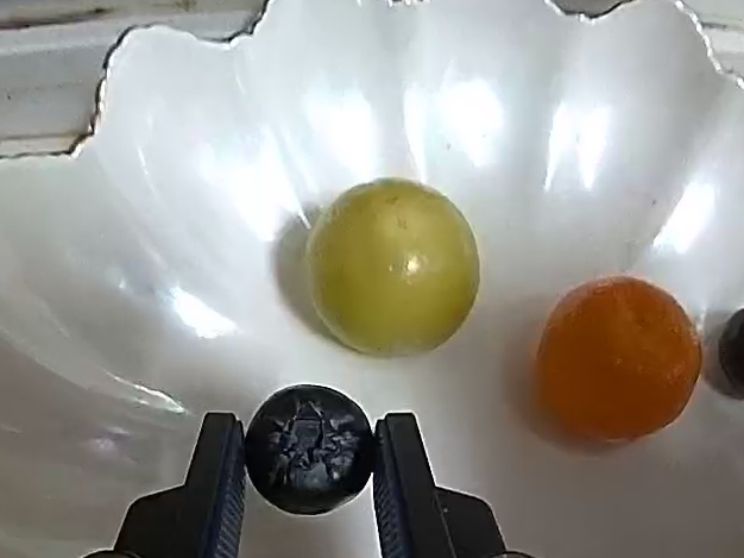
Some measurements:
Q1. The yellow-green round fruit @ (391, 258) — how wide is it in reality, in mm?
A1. 45 millimetres

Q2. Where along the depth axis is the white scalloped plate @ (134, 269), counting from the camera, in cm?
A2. 19.4 centimetres

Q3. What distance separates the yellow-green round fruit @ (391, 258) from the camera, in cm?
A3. 18.1 centimetres

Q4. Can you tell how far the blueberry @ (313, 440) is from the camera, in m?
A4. 0.118 metres

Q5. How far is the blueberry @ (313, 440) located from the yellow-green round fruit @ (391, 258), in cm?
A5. 7.3 centimetres

